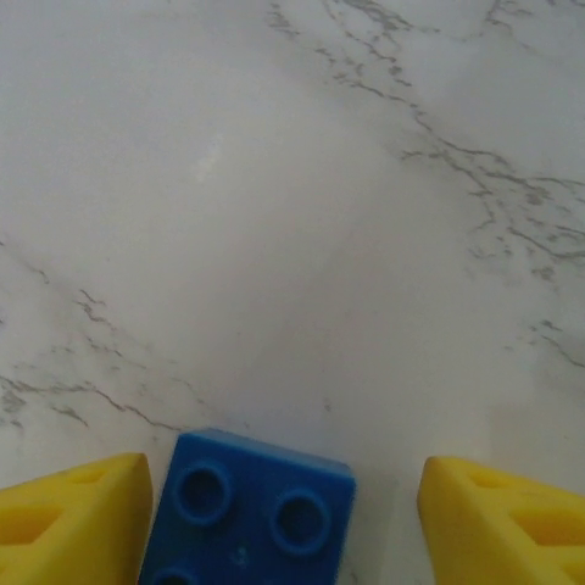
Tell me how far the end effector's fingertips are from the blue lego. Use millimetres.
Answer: 15 mm
